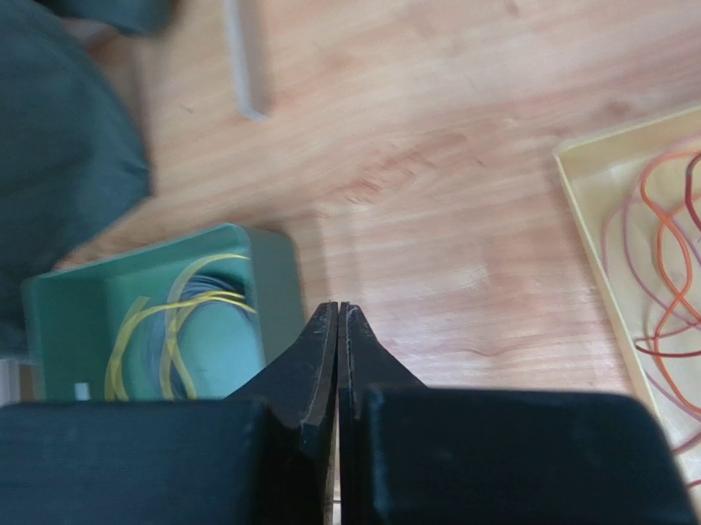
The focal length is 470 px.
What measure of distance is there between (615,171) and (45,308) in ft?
1.290

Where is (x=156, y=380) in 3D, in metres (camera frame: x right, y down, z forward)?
(-0.155, 0.094, 0.370)

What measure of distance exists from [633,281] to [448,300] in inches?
3.79

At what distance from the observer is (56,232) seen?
1.309ft

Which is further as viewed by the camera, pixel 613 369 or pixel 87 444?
pixel 613 369

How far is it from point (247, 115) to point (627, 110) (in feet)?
0.774

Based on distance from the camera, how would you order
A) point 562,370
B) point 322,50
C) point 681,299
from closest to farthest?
point 681,299
point 562,370
point 322,50

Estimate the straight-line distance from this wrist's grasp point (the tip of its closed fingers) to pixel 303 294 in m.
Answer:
0.177

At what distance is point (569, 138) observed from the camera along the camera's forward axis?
26.1cm

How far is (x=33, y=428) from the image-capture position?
33 millimetres

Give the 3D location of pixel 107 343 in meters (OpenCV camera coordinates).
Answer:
(-0.205, 0.068, 0.389)

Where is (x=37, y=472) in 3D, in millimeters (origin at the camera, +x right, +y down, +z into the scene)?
(-21, 14, 31)

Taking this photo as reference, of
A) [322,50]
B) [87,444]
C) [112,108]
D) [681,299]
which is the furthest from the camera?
[112,108]

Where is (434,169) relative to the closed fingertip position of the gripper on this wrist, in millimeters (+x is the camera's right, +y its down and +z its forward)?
(56, -74, 141)

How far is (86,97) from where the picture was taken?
345 mm

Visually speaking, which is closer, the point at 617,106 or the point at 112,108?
the point at 617,106

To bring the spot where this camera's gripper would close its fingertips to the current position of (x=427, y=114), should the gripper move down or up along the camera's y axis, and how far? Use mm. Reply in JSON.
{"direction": "up", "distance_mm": 109}

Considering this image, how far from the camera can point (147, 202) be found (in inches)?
15.37

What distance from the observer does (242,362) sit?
0.342m

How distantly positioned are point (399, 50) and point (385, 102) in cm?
3.4

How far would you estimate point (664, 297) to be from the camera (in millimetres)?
239

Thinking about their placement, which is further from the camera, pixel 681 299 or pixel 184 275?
pixel 184 275

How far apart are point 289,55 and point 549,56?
17.5 cm

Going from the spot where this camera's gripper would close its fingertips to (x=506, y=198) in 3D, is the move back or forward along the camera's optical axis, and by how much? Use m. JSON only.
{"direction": "forward", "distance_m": 0.124}

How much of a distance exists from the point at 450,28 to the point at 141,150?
0.255 m

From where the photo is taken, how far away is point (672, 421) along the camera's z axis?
0.777 feet

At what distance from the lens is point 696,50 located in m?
0.238
